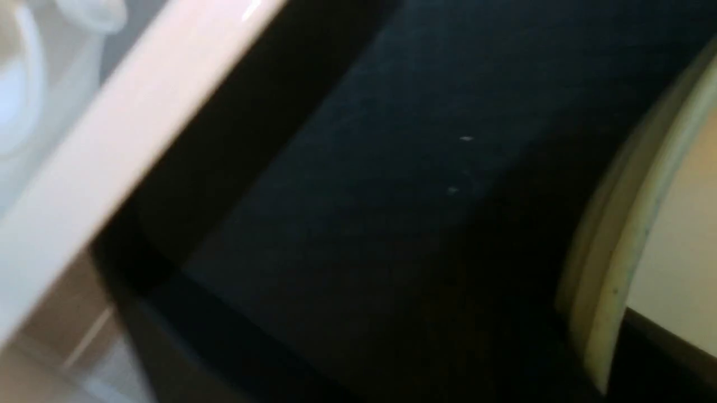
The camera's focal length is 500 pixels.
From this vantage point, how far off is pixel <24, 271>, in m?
0.114 m from the camera.
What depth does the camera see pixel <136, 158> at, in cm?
11.3 cm or so.
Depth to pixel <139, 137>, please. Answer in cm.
Maybe 11.2 cm.
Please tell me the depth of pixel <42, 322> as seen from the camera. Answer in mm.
Pixel <42, 322> sits about 189 mm away.
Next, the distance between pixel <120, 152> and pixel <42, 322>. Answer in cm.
Roughly 11.5 cm.
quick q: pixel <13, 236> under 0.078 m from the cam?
no
